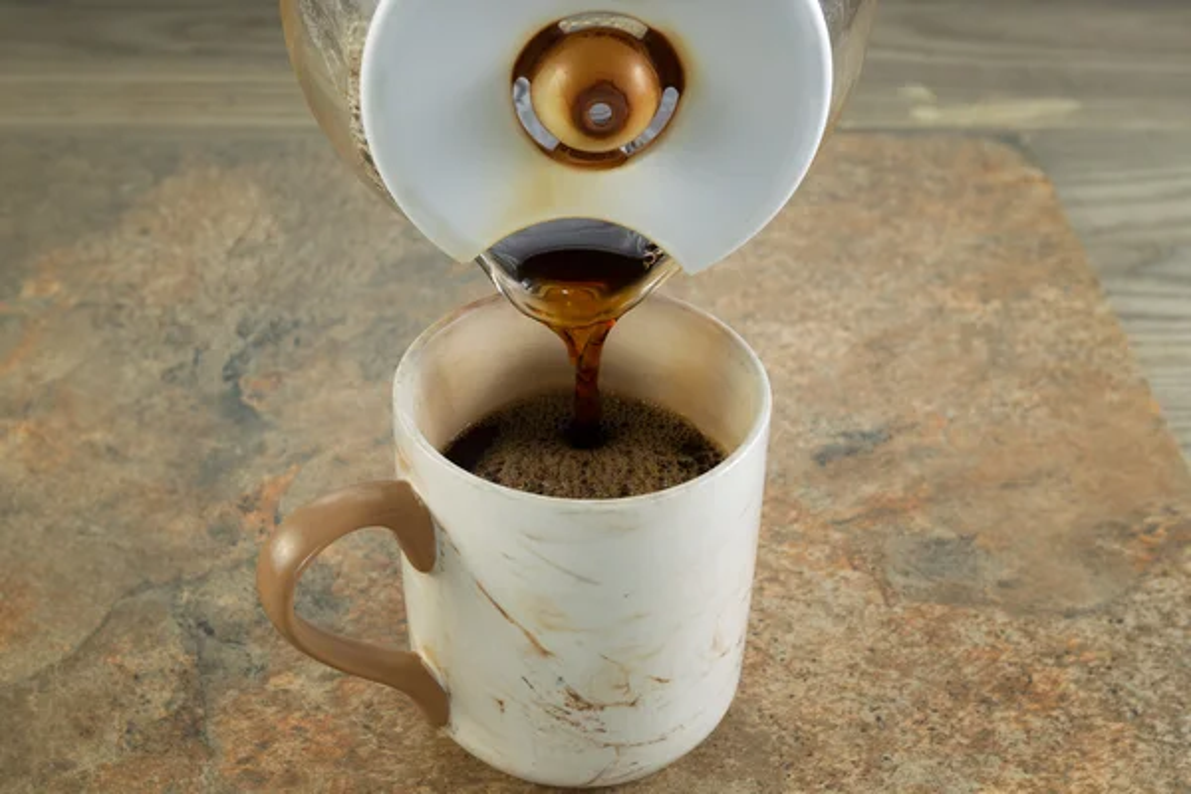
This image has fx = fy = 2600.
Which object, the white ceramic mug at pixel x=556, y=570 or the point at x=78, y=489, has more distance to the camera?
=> point at x=78, y=489
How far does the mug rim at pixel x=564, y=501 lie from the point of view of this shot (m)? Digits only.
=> 0.568
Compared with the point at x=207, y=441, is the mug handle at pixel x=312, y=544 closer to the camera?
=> Yes
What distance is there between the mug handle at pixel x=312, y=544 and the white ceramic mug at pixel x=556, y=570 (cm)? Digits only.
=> 5.5
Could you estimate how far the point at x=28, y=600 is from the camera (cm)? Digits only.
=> 68.2
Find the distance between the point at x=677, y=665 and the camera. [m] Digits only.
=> 0.607
